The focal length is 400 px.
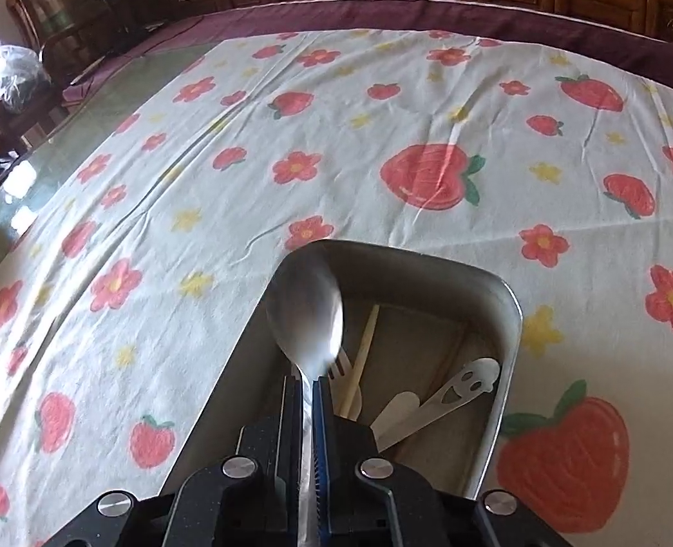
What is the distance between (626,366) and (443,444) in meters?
0.122

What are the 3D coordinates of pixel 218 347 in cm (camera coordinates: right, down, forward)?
(-7.6, 4.7, 24.4)

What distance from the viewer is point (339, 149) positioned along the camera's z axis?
33.9cm

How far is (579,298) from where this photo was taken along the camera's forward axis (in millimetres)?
215

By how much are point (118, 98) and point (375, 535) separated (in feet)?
2.459

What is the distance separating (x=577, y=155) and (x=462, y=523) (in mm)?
324

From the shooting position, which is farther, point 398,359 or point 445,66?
point 445,66

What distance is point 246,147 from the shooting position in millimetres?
373

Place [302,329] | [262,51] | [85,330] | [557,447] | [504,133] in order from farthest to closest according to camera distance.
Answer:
[262,51]
[504,133]
[85,330]
[557,447]
[302,329]

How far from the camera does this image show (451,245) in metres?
0.257

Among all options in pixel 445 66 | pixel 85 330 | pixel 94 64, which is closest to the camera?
pixel 85 330

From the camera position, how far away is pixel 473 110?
0.343m

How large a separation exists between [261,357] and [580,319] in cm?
18.8

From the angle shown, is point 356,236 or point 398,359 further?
point 356,236

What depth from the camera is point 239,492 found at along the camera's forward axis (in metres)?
0.071

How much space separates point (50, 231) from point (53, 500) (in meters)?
0.316

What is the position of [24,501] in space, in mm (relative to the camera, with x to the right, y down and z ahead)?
(-232, 170, 191)

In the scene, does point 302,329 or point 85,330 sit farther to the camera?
point 85,330

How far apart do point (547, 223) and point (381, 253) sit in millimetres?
141

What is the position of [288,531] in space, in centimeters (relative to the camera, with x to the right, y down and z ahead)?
(-0.8, 4.9, 6.4)

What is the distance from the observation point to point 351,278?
0.221 meters

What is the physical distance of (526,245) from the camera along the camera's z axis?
0.804 feet

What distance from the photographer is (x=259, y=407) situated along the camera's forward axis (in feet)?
0.652
